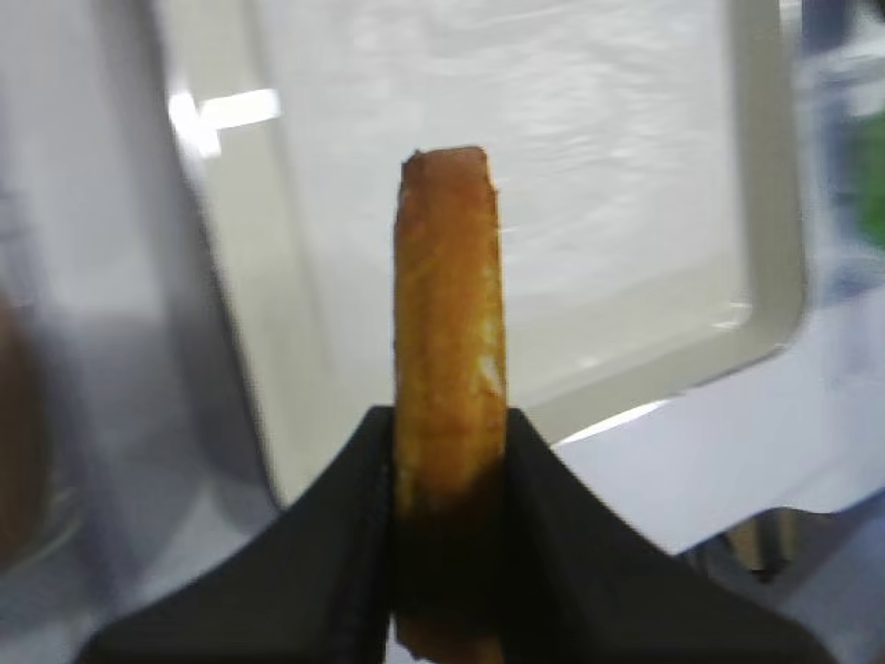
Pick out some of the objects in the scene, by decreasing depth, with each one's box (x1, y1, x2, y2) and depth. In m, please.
- white rectangular tray: [159, 0, 803, 504]; 0.307 m
- brown round object: [0, 297, 48, 567]; 0.213 m

